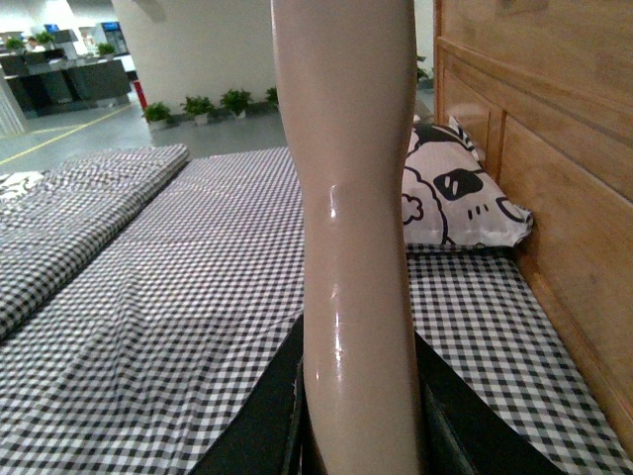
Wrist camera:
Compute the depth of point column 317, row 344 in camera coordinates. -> 7.8cm
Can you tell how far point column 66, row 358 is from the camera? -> 69.6cm
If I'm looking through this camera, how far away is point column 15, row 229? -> 107.3cm
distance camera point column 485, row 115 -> 84.9cm
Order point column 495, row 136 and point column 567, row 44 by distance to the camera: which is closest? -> Point column 567, row 44
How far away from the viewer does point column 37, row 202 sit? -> 121.0cm
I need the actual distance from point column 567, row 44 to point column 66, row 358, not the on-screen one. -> 92.9cm
